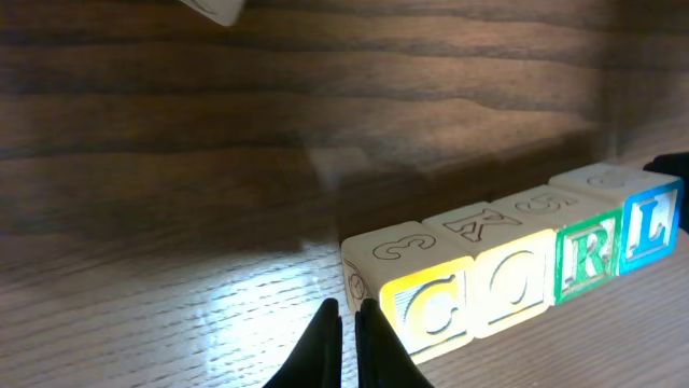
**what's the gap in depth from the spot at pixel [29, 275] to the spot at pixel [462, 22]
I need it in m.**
0.023

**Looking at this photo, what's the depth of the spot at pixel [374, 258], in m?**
0.101

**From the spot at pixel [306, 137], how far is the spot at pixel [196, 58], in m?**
0.035

